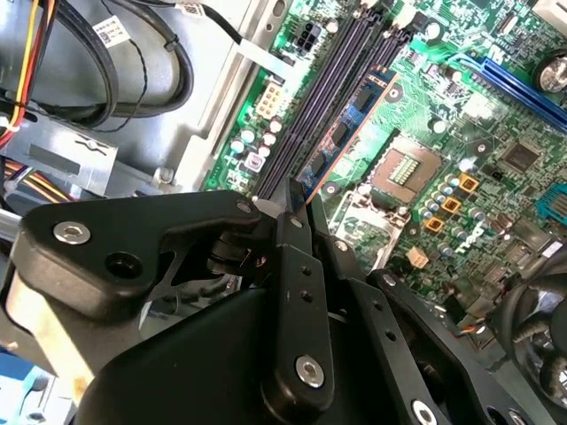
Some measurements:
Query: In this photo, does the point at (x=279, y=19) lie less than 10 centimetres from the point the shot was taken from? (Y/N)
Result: N
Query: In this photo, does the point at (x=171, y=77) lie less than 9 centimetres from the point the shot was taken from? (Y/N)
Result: N
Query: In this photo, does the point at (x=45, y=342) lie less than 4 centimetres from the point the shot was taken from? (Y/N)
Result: N
